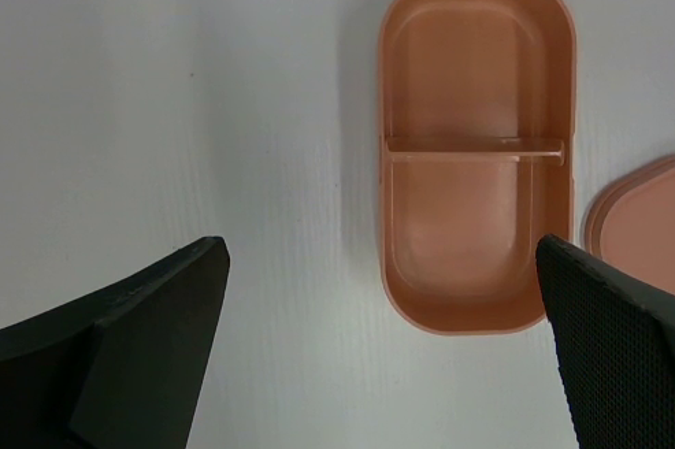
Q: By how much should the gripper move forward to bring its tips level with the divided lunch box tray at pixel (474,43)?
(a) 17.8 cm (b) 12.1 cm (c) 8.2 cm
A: a
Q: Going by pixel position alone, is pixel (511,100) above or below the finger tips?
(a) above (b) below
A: a
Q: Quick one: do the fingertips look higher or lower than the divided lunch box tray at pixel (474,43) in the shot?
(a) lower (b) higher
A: a
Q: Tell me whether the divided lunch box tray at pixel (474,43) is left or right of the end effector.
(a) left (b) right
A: b
